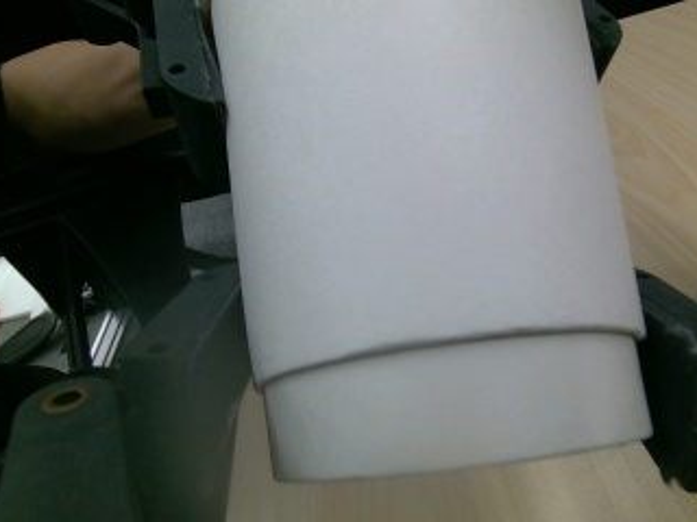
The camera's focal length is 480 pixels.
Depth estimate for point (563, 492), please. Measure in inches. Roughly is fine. 6 in
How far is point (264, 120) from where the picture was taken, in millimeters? 70 mm
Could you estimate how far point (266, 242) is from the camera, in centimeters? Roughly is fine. 7 cm
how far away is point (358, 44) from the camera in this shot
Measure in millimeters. 65 mm
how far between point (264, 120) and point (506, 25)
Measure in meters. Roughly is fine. 0.04 m
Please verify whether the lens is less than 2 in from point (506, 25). no
